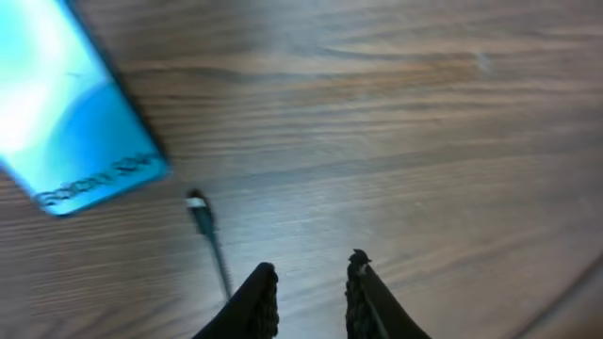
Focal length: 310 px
**Relative to my gripper, is the phone at [80, 153] on the left or the right?**
left

**Given the gripper's current pointing direction, how far ahead of the fingertips is the phone at [80, 153] (cm)? Digits only.**
7.9

